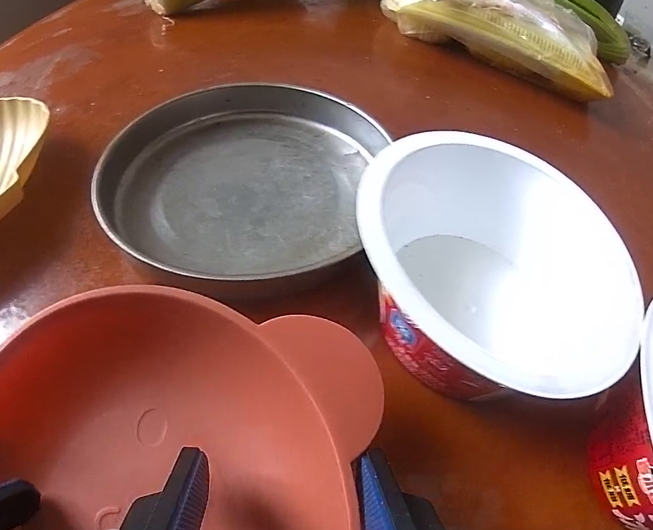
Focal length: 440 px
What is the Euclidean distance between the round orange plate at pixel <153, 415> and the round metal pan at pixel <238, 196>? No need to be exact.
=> around 0.11 m
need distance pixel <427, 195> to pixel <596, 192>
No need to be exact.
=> around 0.17 m
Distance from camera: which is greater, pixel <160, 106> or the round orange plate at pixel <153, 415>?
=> pixel <160, 106>
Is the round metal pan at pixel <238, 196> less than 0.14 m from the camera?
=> no
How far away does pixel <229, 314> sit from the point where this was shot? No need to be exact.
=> around 0.13 m
